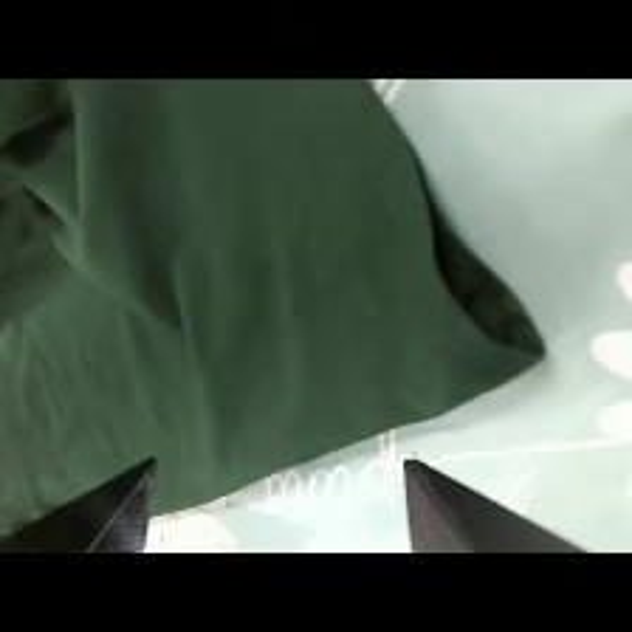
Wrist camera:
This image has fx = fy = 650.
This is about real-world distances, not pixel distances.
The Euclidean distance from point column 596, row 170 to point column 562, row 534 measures 11.5 centimeters.
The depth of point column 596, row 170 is 16.3 centimeters.
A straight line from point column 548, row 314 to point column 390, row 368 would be 6.0 centimeters long.
